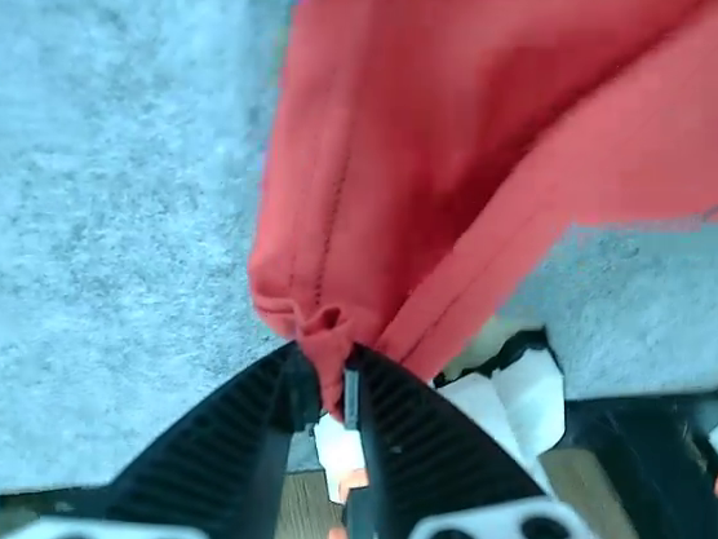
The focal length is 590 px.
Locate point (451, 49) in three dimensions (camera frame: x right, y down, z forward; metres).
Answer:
(0.020, -0.047, 0.124)

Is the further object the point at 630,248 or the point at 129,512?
the point at 630,248

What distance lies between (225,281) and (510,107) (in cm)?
9.3

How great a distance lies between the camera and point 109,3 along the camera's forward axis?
0.11 m

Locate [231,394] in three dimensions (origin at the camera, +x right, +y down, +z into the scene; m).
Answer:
(-0.023, 0.022, 0.106)

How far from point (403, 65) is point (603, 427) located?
24.0cm

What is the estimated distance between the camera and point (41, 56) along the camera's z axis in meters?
0.12

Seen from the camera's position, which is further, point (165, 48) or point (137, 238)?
point (137, 238)

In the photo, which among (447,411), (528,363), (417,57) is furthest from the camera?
(528,363)

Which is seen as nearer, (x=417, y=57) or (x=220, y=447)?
(x=220, y=447)

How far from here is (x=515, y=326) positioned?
22.0cm

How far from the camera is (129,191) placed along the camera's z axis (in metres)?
0.15

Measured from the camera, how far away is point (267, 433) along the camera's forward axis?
0.10 metres

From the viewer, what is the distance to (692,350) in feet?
0.85

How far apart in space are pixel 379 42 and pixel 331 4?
0.46 inches

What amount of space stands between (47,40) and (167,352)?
0.349 ft

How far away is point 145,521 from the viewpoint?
81 millimetres

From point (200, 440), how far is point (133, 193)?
76mm

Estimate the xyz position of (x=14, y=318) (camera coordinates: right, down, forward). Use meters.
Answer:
(-0.099, 0.014, 0.171)

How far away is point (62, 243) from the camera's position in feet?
0.51

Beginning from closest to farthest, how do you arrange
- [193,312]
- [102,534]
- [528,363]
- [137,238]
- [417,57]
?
[102,534]
[417,57]
[137,238]
[193,312]
[528,363]

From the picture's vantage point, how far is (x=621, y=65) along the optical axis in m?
0.14

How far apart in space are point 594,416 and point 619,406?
0.01m
